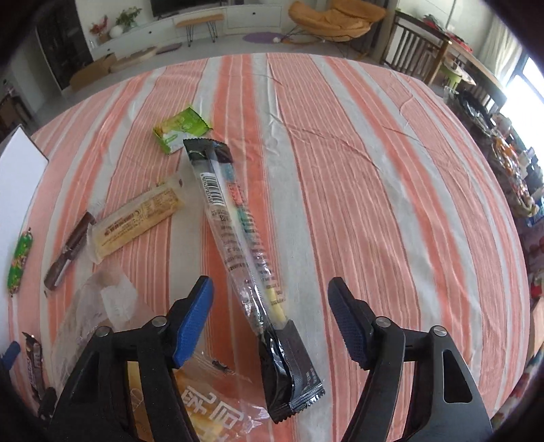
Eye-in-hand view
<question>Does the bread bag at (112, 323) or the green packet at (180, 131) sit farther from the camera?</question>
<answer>The green packet, I'd say.</answer>
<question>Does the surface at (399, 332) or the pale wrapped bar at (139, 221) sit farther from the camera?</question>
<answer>The pale wrapped bar at (139, 221), I'd say.</answer>
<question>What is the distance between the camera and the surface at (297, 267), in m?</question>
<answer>Roughly 0.14 meters.</answer>
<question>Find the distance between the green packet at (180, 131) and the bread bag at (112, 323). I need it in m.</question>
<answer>It's about 0.19 meters.</answer>
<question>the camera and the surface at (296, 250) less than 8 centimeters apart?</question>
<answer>no</answer>
